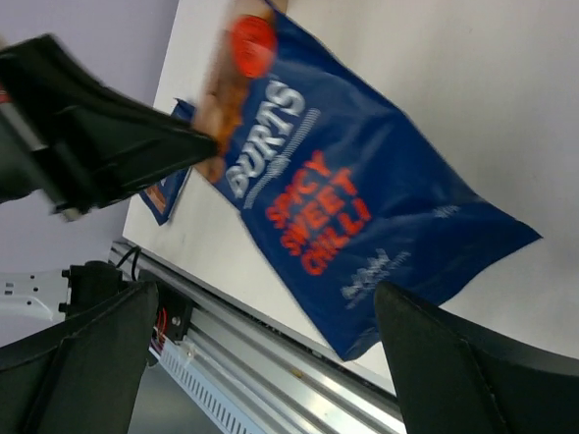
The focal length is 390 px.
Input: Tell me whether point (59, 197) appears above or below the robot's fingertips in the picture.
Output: above
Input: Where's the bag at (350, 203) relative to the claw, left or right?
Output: right
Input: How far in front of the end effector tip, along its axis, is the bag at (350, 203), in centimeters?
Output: 4.7 centimeters
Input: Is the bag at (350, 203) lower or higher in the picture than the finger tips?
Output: higher
